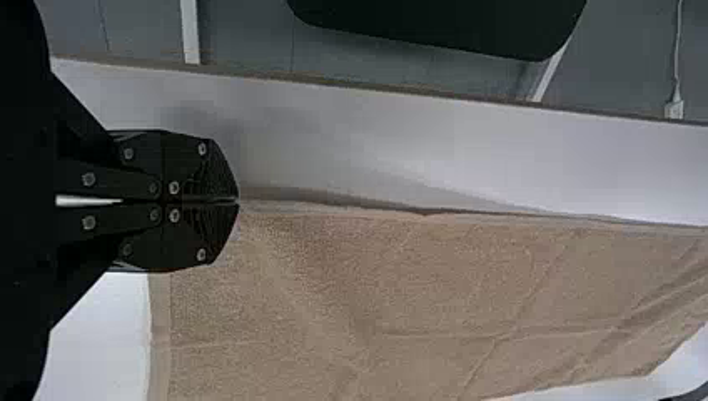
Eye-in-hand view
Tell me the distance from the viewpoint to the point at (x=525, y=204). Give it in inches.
12.2
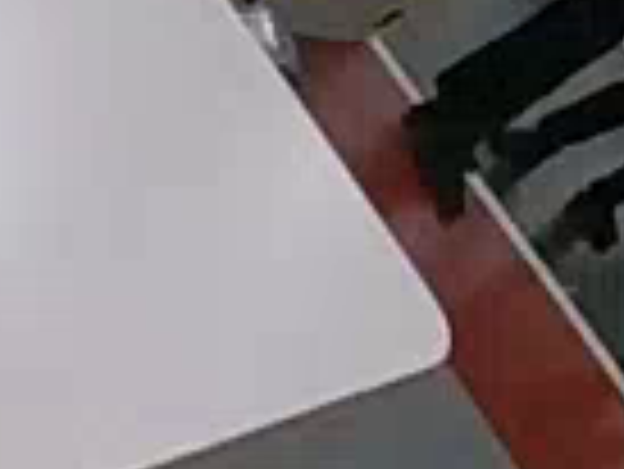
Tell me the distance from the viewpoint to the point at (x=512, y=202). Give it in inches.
131.4
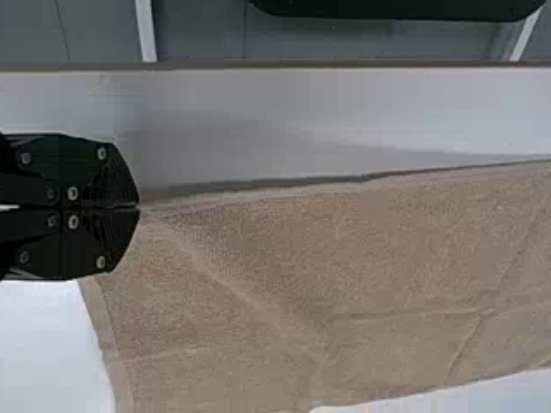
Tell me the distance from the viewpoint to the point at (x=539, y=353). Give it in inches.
19.7
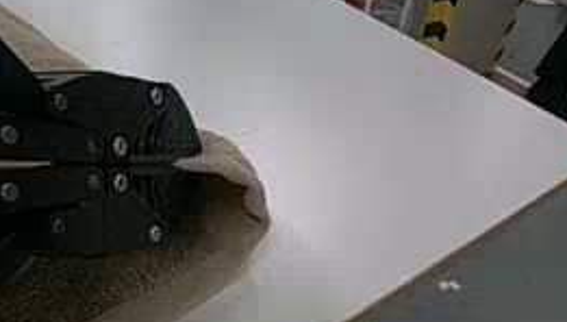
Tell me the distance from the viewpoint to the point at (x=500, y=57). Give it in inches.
124.7
